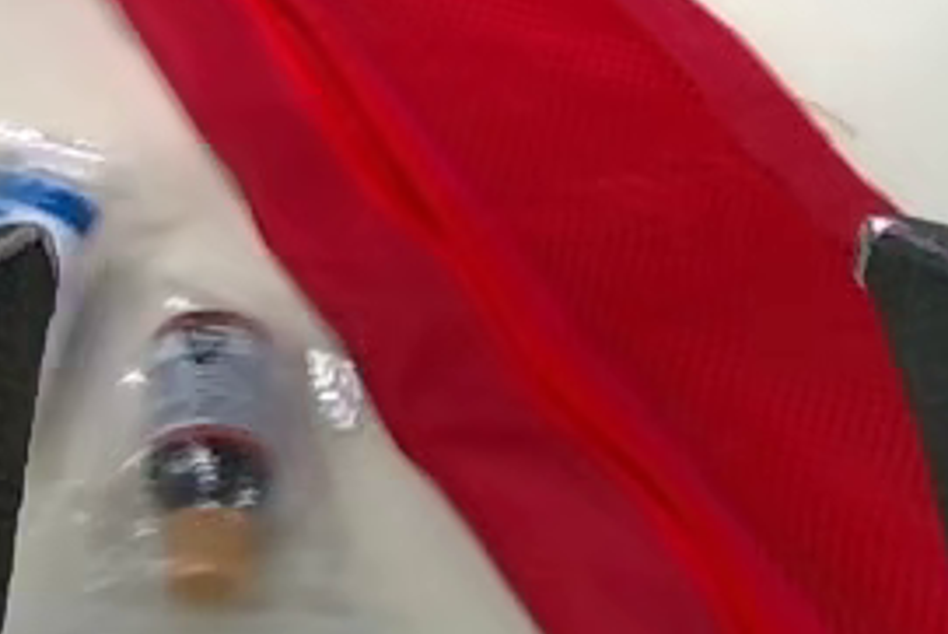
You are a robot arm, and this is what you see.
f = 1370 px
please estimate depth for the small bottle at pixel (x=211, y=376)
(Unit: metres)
0.299 metres
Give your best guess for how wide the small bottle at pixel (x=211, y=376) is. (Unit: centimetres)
2.8 centimetres
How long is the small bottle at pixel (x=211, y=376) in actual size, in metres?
0.065 metres
